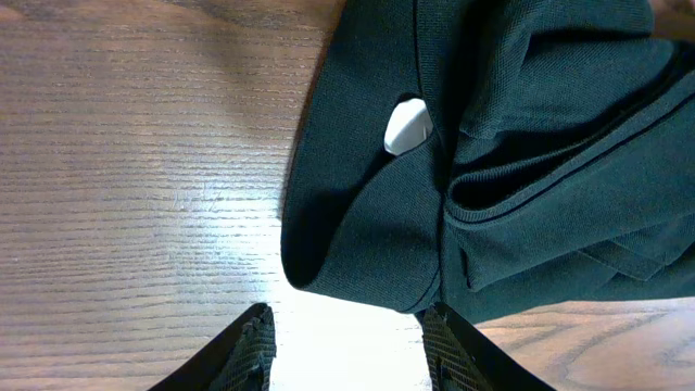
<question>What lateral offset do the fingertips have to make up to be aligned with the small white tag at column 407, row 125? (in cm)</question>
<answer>right 2.7 centimeters</answer>
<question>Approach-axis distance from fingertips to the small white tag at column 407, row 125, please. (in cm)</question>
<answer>approx. 9.3 centimeters</answer>
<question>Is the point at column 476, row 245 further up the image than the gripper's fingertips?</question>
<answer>yes</answer>
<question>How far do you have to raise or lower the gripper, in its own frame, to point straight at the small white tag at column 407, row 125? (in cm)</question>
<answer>up 2.9 centimeters</answer>
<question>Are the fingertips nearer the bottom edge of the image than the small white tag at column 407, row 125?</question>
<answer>yes</answer>
